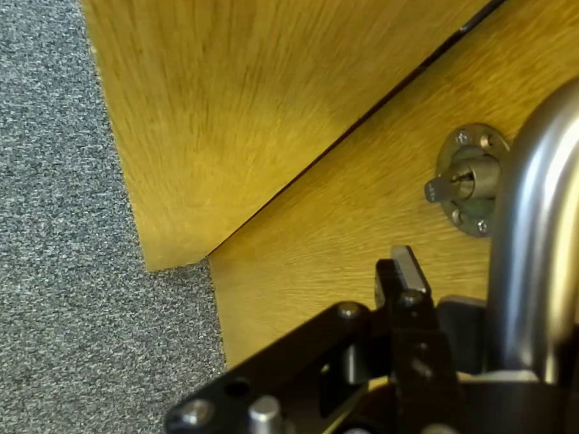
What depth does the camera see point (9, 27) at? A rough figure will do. Looks like 1.03 m.
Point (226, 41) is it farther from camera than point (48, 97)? nope
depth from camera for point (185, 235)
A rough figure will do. 0.52 m from the camera.
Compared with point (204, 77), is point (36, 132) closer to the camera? nope
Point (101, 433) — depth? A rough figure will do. Approximately 0.94 m.
